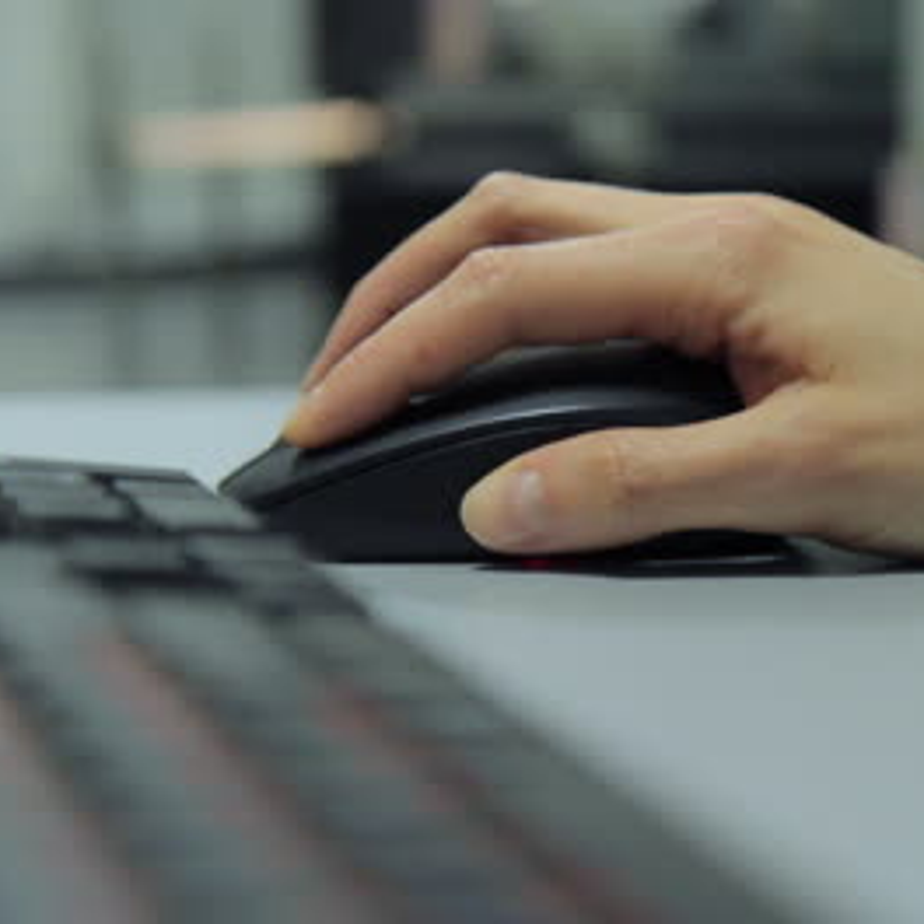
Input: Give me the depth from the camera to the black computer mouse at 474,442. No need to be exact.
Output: About 54 cm.
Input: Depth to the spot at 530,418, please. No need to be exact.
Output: About 54 cm.
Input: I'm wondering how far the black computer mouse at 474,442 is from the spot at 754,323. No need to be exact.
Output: About 6 cm.
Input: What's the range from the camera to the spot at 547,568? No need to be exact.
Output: About 54 cm.
